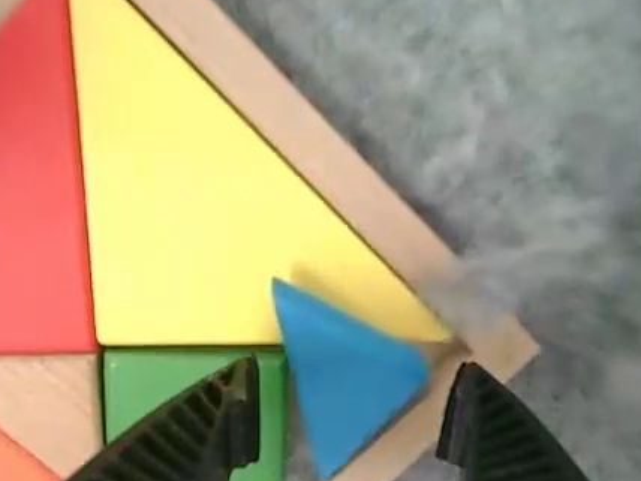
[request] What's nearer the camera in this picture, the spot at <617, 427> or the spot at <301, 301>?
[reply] the spot at <301, 301>
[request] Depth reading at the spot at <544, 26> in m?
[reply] roughly 0.132 meters
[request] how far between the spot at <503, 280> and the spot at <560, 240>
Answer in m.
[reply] roughly 0.014 meters
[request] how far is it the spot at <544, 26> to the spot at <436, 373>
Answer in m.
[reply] roughly 0.070 meters
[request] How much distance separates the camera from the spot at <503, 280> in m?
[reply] roughly 0.142 meters
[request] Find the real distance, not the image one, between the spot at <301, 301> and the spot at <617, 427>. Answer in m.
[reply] roughly 0.079 meters
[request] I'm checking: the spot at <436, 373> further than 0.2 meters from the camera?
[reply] nope
